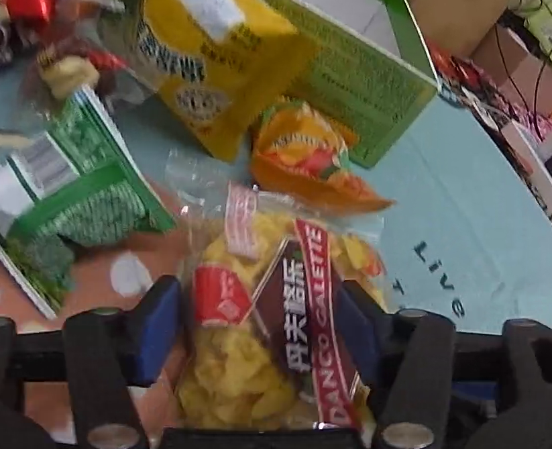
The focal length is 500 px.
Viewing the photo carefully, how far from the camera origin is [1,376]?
7.4 centimetres

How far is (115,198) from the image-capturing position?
5.76 inches

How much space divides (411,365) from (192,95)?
147 mm

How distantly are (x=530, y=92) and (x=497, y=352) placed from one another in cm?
103.3

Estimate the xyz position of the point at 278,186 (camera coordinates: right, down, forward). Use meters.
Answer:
(0.001, -0.016, 0.211)

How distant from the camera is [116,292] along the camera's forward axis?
0.162 meters

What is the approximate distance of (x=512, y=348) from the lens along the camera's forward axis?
83 millimetres

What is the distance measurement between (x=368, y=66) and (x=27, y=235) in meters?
0.188

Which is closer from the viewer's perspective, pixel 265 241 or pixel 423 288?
pixel 265 241

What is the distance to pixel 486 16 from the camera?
85.8cm

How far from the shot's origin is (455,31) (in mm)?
871

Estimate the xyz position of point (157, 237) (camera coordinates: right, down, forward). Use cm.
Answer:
(-4.5, 0.5, 18.6)

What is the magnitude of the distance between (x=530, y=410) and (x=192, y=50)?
163mm

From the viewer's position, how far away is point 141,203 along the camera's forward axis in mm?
155

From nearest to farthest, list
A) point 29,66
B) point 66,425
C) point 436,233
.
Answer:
point 66,425, point 29,66, point 436,233

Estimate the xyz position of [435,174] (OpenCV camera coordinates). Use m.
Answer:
(0.114, -0.034, 0.343)

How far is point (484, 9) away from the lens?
0.844 meters

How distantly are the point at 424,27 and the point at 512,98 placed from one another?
26.0cm

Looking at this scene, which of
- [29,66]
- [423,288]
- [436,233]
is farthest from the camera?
[436,233]

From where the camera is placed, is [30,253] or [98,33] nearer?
[30,253]

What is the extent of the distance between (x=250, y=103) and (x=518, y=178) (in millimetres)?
335

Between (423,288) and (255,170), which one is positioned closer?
(255,170)

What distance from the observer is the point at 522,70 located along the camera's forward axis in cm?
90.3
